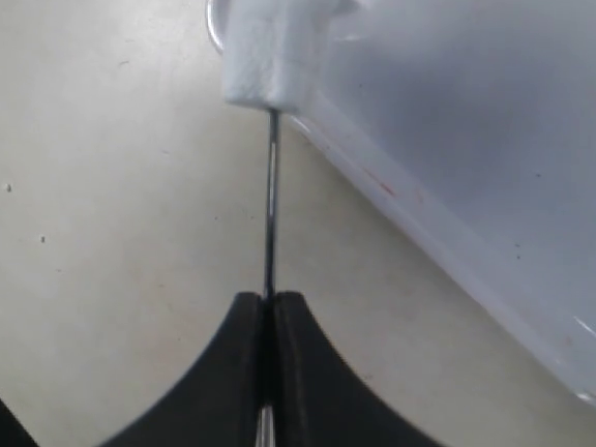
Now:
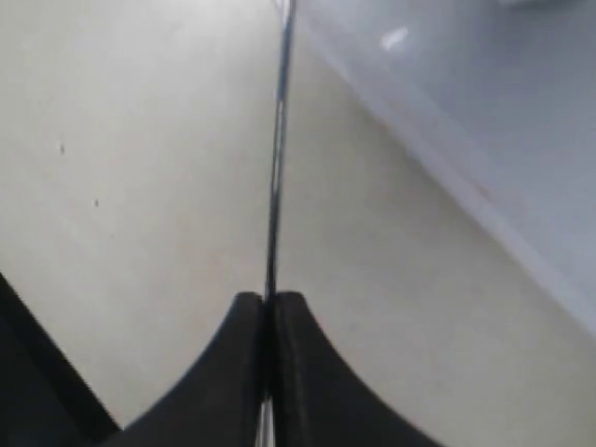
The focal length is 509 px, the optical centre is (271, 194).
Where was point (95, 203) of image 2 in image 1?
[41, 239]
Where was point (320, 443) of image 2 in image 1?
on the gripper
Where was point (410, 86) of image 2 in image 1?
[330, 108]
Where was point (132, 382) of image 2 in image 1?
[76, 418]
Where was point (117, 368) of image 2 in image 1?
[60, 406]
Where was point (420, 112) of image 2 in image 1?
[339, 129]
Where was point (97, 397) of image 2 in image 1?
[38, 441]
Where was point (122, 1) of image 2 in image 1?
[72, 50]
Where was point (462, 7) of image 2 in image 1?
[367, 44]
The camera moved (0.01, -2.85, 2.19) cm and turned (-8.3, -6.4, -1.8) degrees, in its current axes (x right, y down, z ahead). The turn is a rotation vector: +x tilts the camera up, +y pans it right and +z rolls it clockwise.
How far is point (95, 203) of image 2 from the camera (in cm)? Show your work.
Same point in image 1: (41, 239)
Lens distortion: small
Without the rotation = (41, 239) rotated by (8.3, 6.4, 1.8) degrees = (107, 159)
Shift in y = 159 - 203 = -44 px
Pixels from centre = 159 - 194 = -35 px
Depth = (focal length * move down - pixels from centre * move ahead) / shift = (509 * (-2.85) - (-35) * 2.19) / (-44) = (-1450.65 - (-76.65)) / (-44) = -1374 / (-44) = 31.2 cm
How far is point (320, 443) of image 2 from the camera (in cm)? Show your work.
Same point in image 1: it moves with the camera, so can't triangulate
Depth ≈ 6.3 cm
